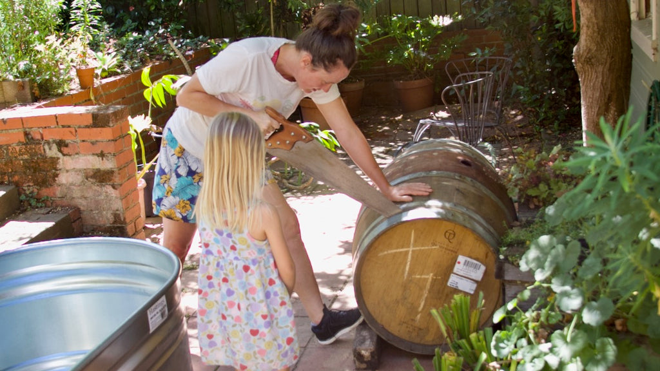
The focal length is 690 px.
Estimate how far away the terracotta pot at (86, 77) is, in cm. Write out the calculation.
Endpoints: (85, 67), (85, 89)
True size ≈ 19.8 cm
Apparent size = 89 − 67 = 22 px
Depth = focal length × true size ÷ apparent size = 690 × 19.8 ÷ 22 = 621.0 cm
